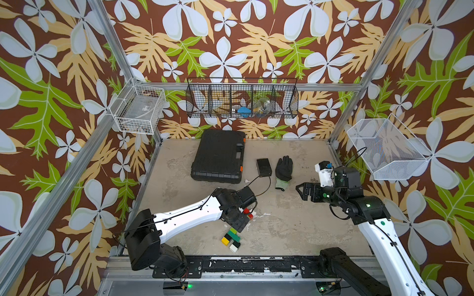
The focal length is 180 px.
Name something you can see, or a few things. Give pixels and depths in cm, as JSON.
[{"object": "black base rail", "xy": [171, 267], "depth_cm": 61.6}, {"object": "black green work glove", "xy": [284, 170], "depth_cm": 105.9}, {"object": "small black battery box", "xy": [264, 170], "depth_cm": 101.3}]
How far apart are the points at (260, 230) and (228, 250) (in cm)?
17.2
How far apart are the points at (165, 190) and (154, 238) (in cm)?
61.6
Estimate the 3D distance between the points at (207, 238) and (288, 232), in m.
0.380
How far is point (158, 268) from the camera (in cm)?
75.2
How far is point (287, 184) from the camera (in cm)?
100.5
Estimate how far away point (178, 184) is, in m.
1.021
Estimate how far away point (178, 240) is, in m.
0.829
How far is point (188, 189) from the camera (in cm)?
99.3
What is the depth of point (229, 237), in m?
0.805
